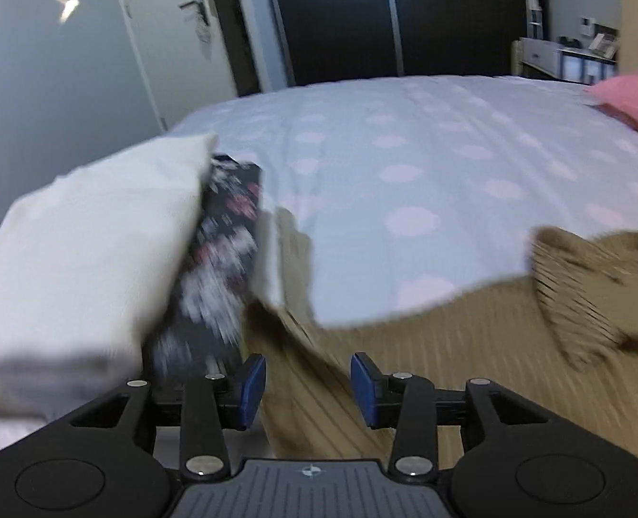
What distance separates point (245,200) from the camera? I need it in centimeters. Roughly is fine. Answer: About 30 cm.
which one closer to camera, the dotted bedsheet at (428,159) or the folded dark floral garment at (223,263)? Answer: The folded dark floral garment.
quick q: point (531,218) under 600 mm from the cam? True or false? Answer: True.
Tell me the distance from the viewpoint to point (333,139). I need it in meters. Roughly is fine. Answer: About 0.69 m.
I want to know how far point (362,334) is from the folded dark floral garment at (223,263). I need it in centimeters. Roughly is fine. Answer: About 14 cm.
